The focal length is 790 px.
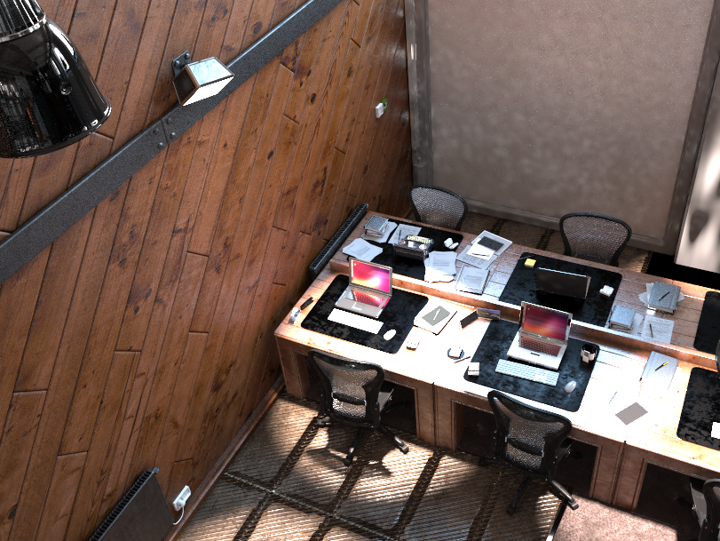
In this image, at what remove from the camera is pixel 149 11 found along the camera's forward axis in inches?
171

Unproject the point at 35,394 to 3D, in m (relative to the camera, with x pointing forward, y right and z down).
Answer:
(4.23, -1.73, 0.66)

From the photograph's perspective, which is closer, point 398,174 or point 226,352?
point 226,352

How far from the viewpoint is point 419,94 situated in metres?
7.82

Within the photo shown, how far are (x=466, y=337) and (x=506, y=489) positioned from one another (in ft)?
3.82

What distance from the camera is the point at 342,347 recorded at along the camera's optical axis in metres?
6.04

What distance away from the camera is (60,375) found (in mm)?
4371

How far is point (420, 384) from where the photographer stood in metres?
5.78

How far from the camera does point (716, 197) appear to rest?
675 centimetres

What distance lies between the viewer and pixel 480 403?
18.4 ft

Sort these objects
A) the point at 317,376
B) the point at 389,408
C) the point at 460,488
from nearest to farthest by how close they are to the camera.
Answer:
the point at 460,488
the point at 389,408
the point at 317,376

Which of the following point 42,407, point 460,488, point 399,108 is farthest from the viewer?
point 399,108

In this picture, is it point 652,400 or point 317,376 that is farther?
point 317,376

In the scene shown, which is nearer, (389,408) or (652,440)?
(652,440)

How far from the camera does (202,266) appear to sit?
5.34 meters

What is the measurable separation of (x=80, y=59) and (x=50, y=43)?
125 millimetres

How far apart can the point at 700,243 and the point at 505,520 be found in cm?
324

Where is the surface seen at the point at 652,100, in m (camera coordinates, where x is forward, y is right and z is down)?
(6.82, 2.55, -1.48)

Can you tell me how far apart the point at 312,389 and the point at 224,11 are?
3.21m

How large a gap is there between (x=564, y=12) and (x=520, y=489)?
13.0ft

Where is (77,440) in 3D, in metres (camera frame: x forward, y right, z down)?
(4.62, -1.65, 0.99)

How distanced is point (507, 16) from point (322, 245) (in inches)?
102

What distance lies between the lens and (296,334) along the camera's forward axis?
620 cm
